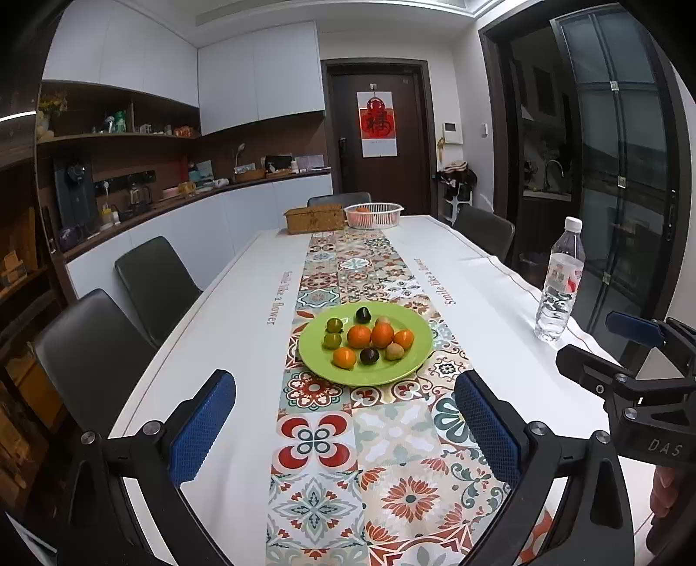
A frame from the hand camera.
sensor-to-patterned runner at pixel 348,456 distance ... 265mm
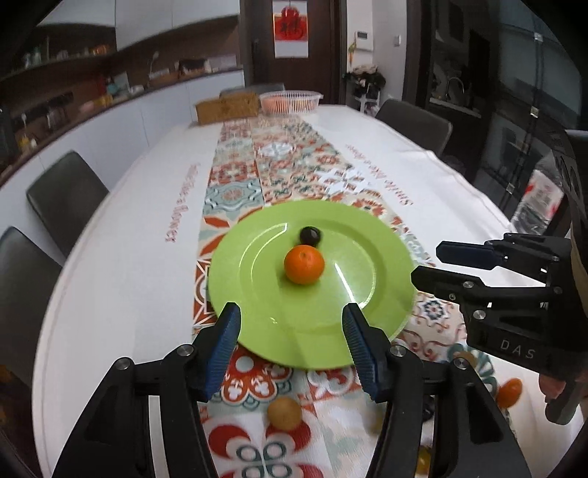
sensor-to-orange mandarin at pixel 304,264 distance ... 212mm
